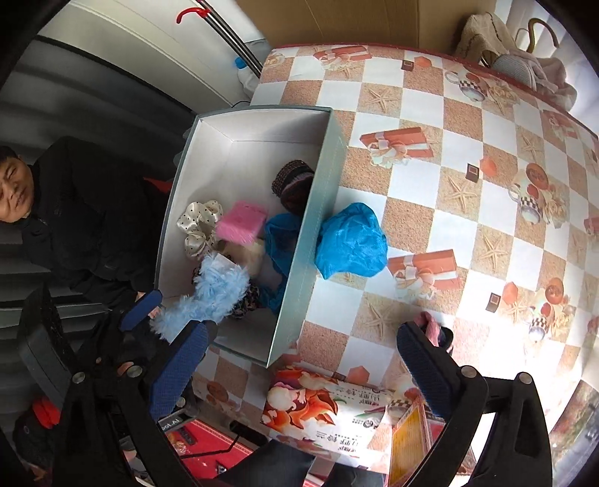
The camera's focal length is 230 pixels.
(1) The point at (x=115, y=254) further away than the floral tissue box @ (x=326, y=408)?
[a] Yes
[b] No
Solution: [a]
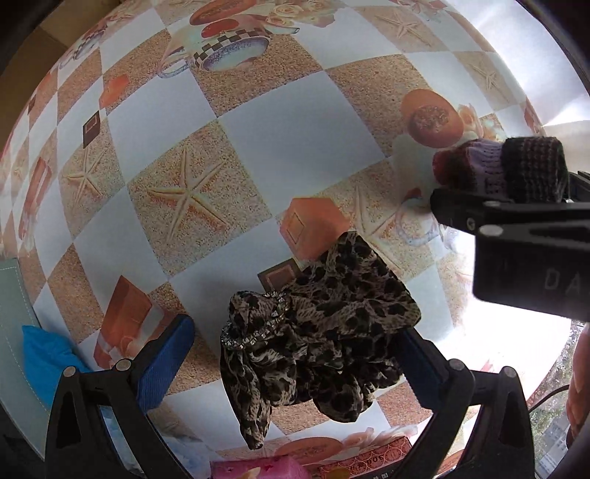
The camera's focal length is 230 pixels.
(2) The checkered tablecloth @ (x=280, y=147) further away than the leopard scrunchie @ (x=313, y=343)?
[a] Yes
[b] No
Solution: [a]
